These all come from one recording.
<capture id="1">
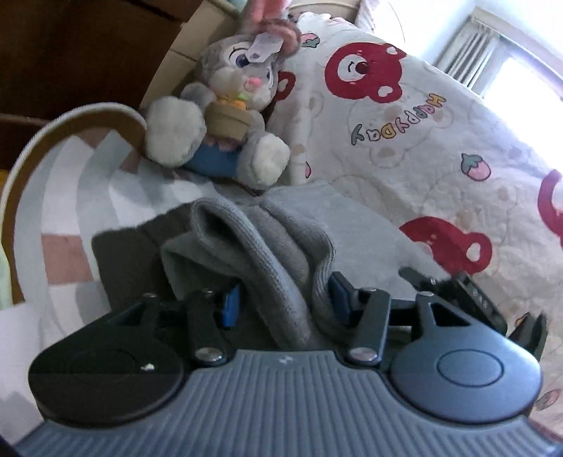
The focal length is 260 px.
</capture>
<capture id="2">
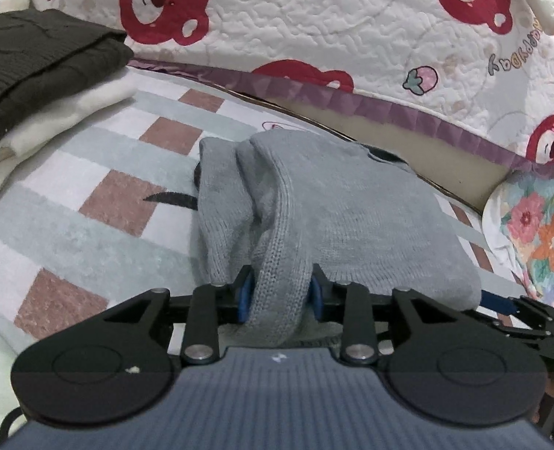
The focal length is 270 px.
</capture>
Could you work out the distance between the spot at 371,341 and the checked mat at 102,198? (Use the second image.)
0.255m
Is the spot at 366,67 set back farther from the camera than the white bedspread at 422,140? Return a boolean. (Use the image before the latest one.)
true
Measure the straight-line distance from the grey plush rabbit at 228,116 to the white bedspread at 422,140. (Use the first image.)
approx 0.397m
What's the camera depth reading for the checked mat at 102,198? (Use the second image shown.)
Somewhere near 0.226m.
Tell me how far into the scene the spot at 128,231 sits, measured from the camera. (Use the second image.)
The depth is 0.218m.
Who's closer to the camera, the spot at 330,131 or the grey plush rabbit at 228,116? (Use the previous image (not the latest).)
The nearer one is the grey plush rabbit at 228,116.
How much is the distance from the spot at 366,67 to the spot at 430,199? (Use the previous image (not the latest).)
Looks like 0.369m.
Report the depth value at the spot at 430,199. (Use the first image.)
I'd say 0.473m.
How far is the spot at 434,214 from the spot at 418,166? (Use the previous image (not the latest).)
My estimate is 0.106m.
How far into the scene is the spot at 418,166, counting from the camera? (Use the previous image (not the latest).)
Close to 0.488m.
